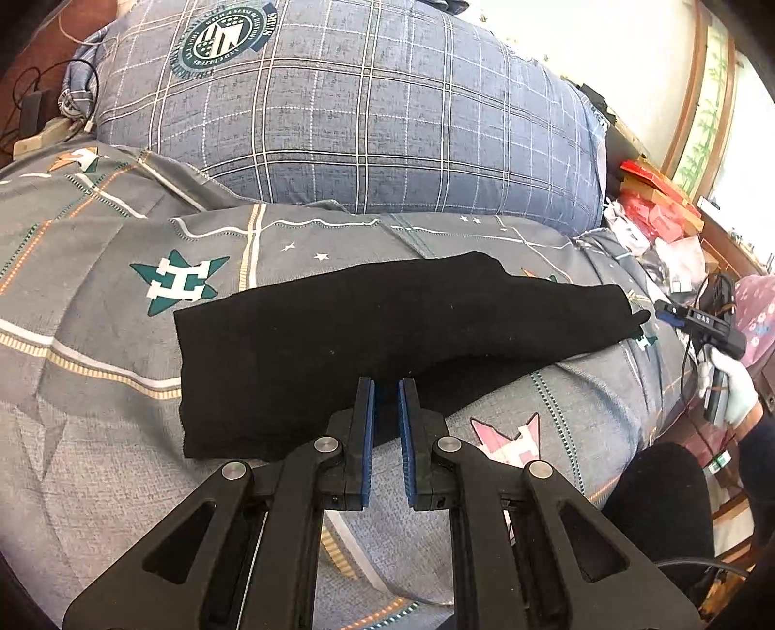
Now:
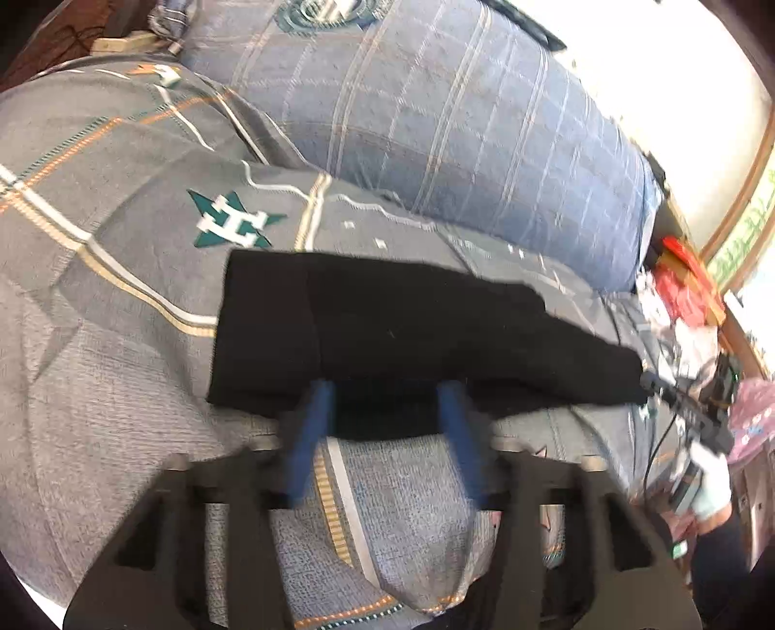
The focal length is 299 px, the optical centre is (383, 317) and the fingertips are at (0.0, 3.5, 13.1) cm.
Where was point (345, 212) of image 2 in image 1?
[284, 235]
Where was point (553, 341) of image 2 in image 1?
[517, 306]
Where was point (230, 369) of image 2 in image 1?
[193, 424]
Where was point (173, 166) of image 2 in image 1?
[110, 247]
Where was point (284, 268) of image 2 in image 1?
[223, 314]
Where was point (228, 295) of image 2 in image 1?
[178, 357]
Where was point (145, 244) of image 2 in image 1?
[103, 328]
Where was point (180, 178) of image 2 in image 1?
[120, 255]
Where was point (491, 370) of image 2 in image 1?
[449, 356]
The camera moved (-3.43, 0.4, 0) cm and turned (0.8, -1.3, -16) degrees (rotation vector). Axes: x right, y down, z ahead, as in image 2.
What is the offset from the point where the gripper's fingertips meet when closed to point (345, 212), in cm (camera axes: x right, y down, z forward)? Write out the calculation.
Match in image 1: (284, 235)
Lens distortion: too large to triangulate
Estimated depth ≈ 33.1 cm
Right of the camera ≈ -4.4 cm
Down from the camera ≈ -12.3 cm
Offset = (right, down, depth) - fingertips = (-4.4, -12.3, 33.1) - (0.0, 3.5, 13.1) = (-4.4, -15.8, 20.0) cm
Would closing now pinch that exact spot? no
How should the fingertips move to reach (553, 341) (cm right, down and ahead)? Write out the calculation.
Match in image 1: (517, 306)
Lens distortion: too large to triangulate
Estimated depth ≈ 25.9 cm
Right of the camera ≈ 16.7 cm
Down from the camera ≈ 2.3 cm
Offset = (right, down, depth) - fingertips = (16.7, 2.3, 25.9) - (0.0, 3.5, 13.1) = (16.7, -1.2, 12.8) cm
Would closing now pinch that exact spot? no
